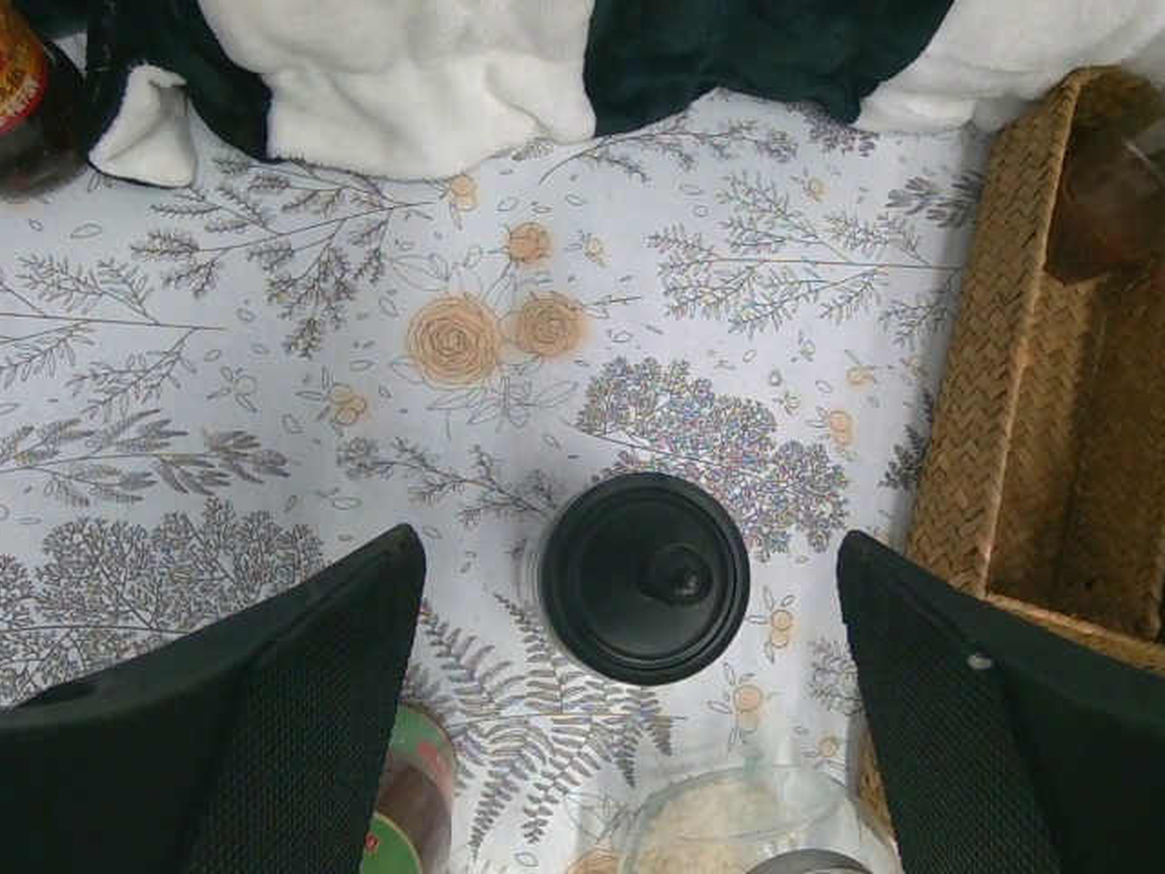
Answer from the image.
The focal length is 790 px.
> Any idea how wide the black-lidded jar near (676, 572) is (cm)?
6.2 cm
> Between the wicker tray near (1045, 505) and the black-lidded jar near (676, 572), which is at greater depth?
the wicker tray
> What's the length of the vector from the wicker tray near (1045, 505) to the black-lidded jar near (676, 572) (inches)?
10.5 in
